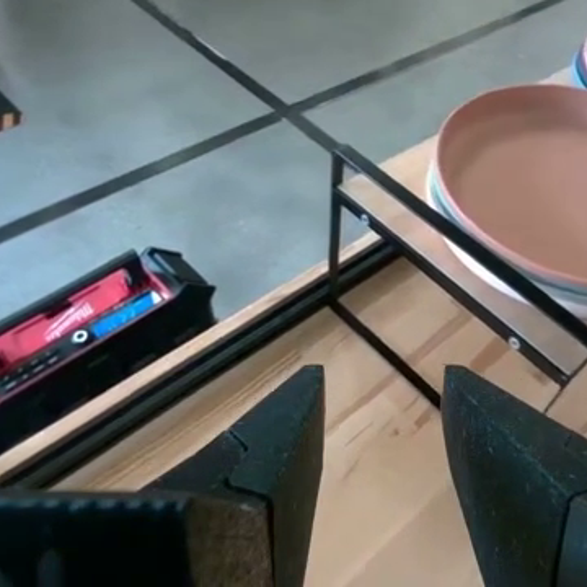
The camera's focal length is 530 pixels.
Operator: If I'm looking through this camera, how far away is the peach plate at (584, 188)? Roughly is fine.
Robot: Close to 14 inches.
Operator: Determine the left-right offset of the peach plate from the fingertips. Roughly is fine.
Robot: Looks like 6 inches to the right.
